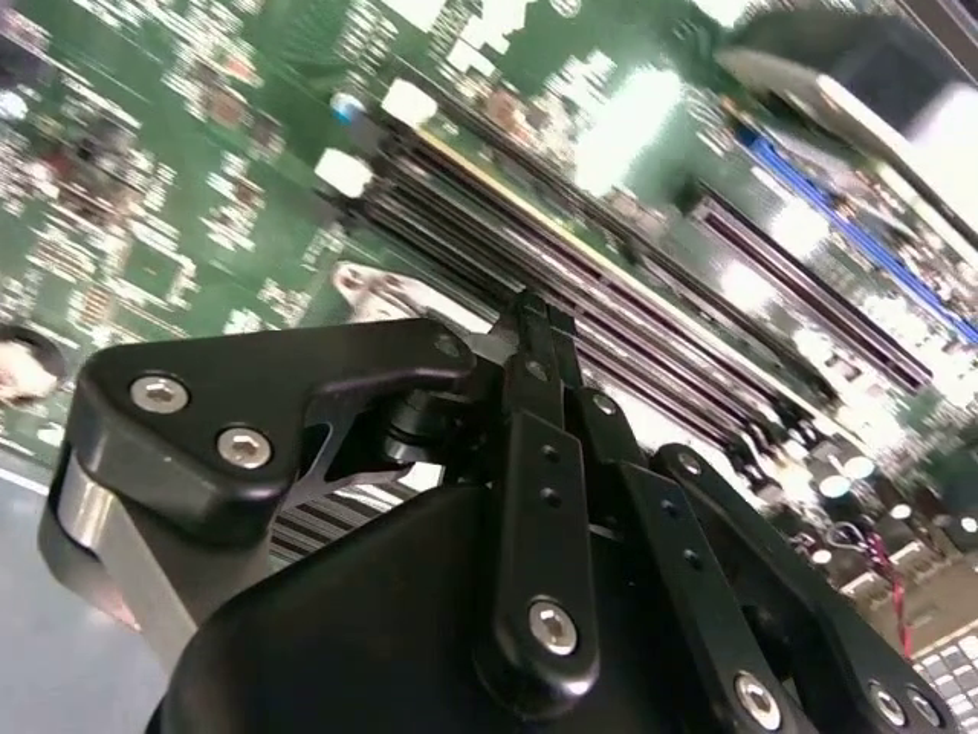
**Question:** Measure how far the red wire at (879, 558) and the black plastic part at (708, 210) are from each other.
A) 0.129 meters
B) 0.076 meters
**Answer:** A)

